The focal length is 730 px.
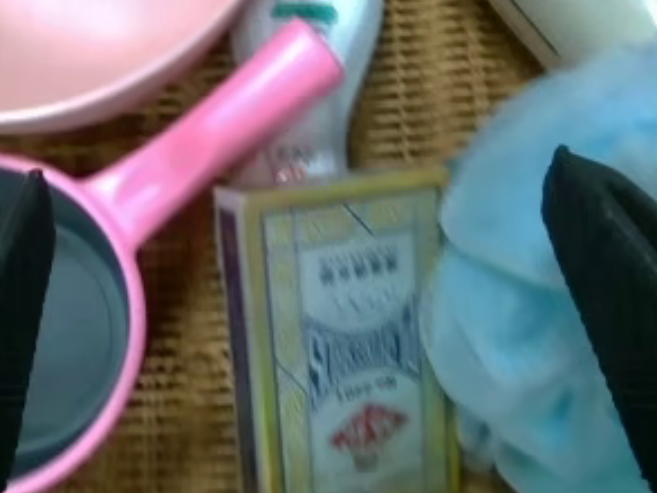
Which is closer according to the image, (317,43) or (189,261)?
(317,43)

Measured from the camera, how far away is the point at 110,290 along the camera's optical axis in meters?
0.191

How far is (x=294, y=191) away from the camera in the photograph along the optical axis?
175mm

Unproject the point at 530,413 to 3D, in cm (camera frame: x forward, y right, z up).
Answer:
(16.7, 4.3, -3.6)

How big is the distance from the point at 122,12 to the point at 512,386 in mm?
164

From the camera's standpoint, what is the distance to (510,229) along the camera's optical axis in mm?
162

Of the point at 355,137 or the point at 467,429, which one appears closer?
the point at 467,429

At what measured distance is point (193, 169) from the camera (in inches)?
7.21

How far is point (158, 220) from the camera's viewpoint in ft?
0.604

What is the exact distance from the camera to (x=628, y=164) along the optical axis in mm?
146

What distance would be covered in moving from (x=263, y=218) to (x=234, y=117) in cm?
3.0

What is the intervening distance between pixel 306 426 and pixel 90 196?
0.264 feet

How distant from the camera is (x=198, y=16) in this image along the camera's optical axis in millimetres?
212

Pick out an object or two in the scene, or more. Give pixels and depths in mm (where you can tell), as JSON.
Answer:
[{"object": "flat beige printed box", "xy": [355, 359], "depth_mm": 188}, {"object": "pink long-handled pan", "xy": [75, 343]}]

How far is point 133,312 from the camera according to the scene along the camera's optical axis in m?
0.172

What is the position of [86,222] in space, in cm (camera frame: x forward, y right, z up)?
(18.2, -6.3, 0.6)

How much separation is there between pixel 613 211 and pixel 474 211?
6.4cm

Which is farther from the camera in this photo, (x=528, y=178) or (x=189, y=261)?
(x=189, y=261)
